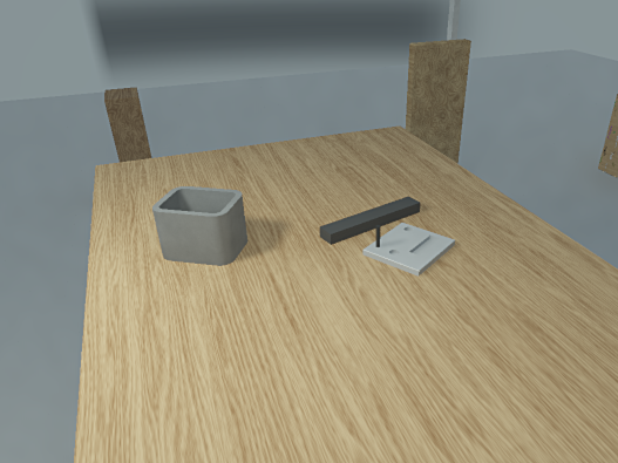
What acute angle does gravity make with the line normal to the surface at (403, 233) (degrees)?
3

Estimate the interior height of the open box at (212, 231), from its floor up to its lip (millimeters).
62

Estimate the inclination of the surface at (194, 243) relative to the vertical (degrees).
0

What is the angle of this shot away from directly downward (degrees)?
61

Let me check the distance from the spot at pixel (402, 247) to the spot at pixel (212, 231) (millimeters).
239

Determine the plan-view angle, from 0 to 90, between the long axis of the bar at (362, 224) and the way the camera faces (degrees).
59

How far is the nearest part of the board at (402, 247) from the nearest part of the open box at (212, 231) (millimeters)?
159

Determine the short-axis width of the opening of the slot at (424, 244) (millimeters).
15

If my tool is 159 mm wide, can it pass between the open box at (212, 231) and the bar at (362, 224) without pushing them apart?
no

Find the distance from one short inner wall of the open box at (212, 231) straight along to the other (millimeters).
82

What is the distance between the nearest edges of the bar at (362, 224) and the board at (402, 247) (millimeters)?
19

